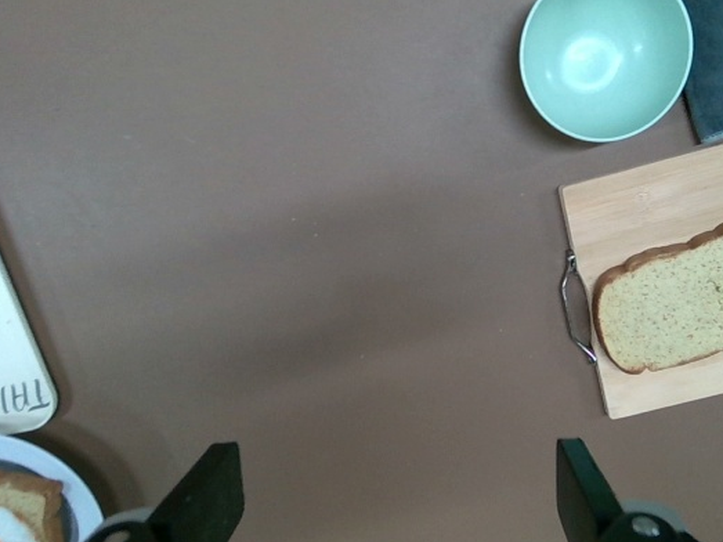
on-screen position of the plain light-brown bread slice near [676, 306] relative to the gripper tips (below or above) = above
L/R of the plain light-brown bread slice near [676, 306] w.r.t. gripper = right
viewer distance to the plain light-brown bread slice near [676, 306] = 48.4 centimeters
